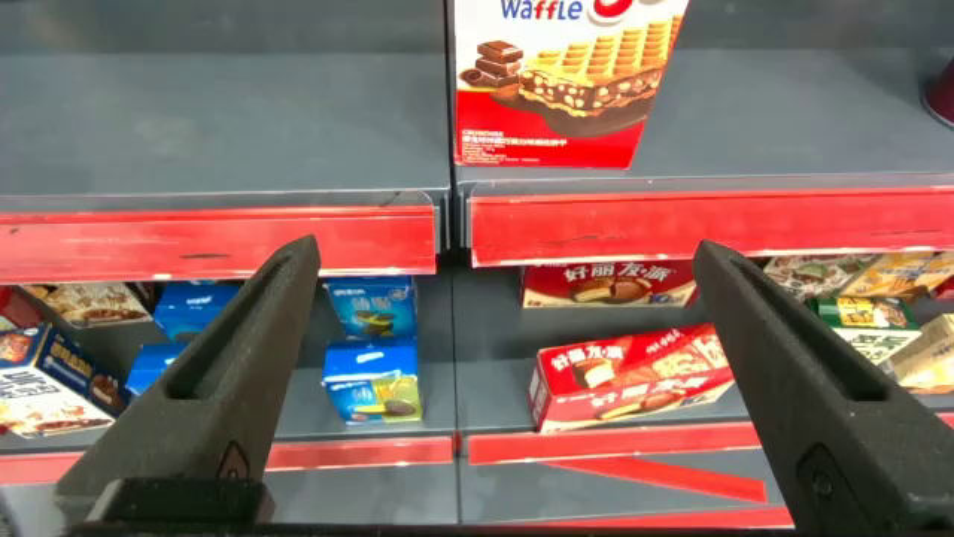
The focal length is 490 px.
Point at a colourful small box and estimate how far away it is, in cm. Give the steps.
Position in the image: (368, 381)
Edges: (324, 384), (416, 379)
Size in the image = sqrt((416 - 324)^2 + (384 - 379)^2) = 92 px
Real size ≈ 9.5 cm
Distance = focal length * real size / size in the image = 490 * 9.5 / 92 = 50.6 cm
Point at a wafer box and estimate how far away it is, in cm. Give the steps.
Position in the image: (561, 60)
Edges: (456, 84), (661, 84)
Size in the image = 661 - 456 = 205 px
Real size ≈ 9.6 cm
Distance = focal length * real size / size in the image = 490 * 9.6 / 205 = 22.9 cm
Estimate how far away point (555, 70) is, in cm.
22.2
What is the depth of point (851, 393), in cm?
8.1
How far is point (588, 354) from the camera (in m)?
0.53
